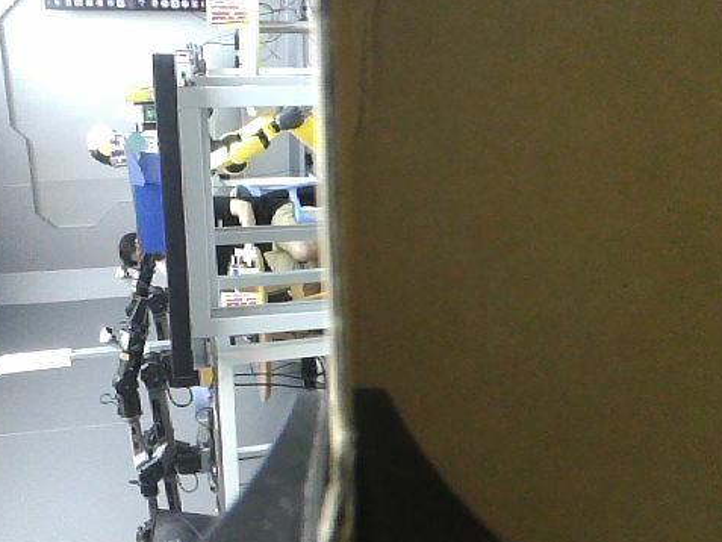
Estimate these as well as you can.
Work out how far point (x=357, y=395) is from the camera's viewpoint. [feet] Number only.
0.4
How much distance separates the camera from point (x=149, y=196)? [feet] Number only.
5.4
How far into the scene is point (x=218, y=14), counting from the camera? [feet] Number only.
11.5
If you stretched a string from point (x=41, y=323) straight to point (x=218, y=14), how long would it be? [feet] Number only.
7.7
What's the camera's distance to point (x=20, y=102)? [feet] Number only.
14.5
